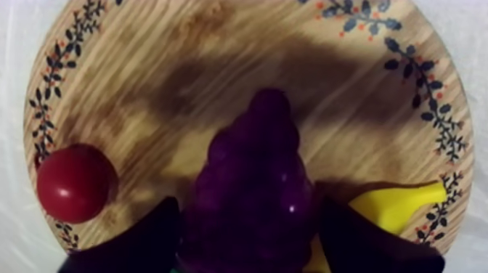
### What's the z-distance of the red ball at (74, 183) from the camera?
about 140 millimetres

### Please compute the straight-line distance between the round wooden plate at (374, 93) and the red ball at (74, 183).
about 173 millimetres

